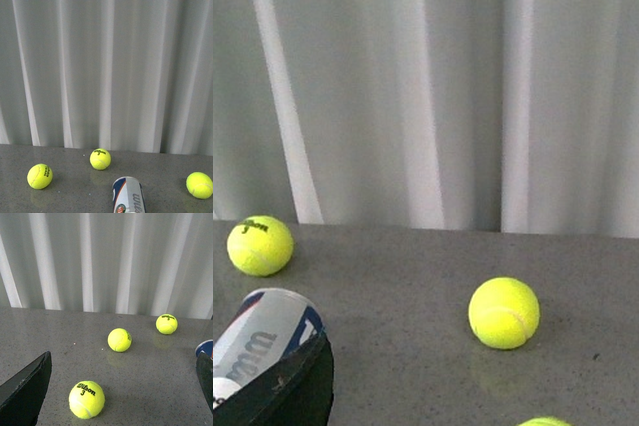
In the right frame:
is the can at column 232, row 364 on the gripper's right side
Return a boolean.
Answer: False
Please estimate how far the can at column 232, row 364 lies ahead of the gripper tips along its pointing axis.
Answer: Approx. 17.1 cm.
